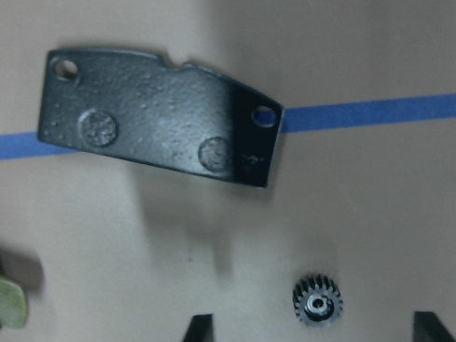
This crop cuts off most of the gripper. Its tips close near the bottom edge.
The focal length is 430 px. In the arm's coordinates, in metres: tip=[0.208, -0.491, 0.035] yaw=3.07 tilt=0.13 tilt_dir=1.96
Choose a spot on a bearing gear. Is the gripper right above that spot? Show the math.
Bearing gear: pixel (316, 294)
Going straight down, the gripper lands at: (302, 290)
Error right in the picture ~ 0.007 m
Error up in the picture ~ -0.002 m
Picture right, in the arm's axes = (cos(yaw), sin(yaw)) = (cos(3.07), sin(3.07)) = (-0.997, 0.072)
Picture up, in the arm's axes = (-sin(yaw), cos(yaw)) = (-0.072, -0.997)
Move = error right * picture right + error up * picture up = 0.007 * (-0.997, 0.072) + (-0.002) * (-0.072, -0.997) = (-0.007, 0.002) m
Goal = tip + move = (0.208, -0.491) + (-0.007, 0.002) = (0.201, -0.489) m
Distance to move = sqrt((-0.007)**2 + 0.002**2) = 0.007 m
Lined up (within 0.02 m)? 0.007 < 0.02, so yes
